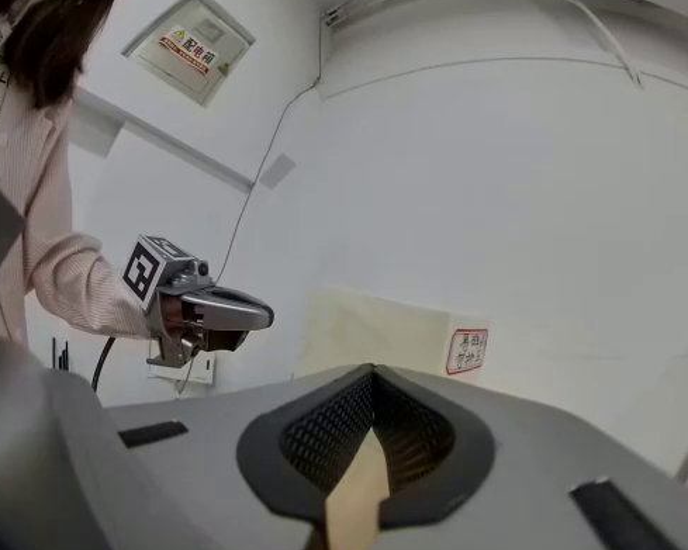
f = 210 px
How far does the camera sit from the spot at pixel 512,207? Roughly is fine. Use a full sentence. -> The z-distance from the camera to the spot at pixel 512,207 is 18 inches.
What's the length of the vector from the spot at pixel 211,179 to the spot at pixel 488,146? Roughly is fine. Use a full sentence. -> The actual distance between the spot at pixel 211,179 and the spot at pixel 488,146 is close to 42 inches.
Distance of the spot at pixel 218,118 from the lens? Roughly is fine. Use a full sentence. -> The distance between the lens and the spot at pixel 218,118 is 28 inches.
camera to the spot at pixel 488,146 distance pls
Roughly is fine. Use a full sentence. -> The depth of the spot at pixel 488,146 is 20 inches.
